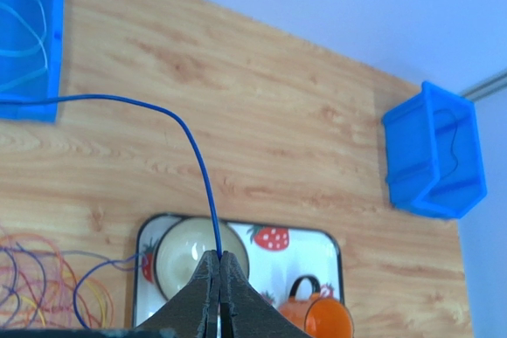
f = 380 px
The depth of the blue bin located at <433, 141> is 69.2 cm.
The blue bin located at <433, 141> has a width of 18.3 cm.
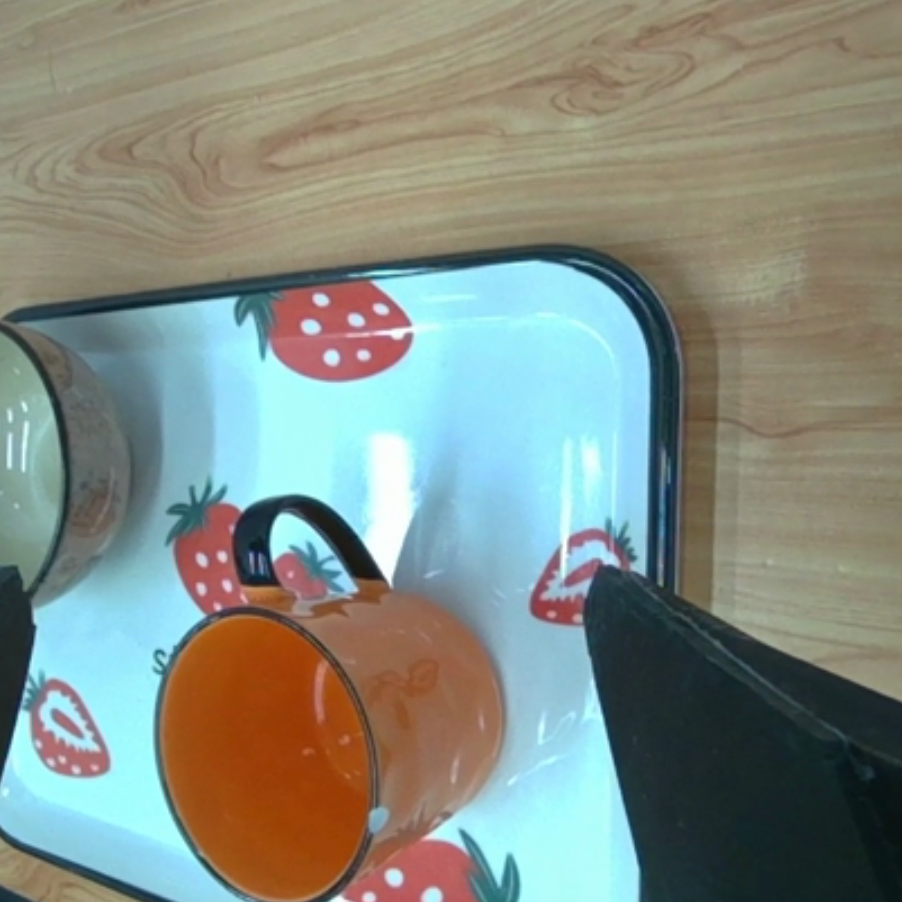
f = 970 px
The depth of the orange mug located at <257, 745> is 34.0 cm.
The orange mug located at <257, 745> has a width of 9.3 cm.
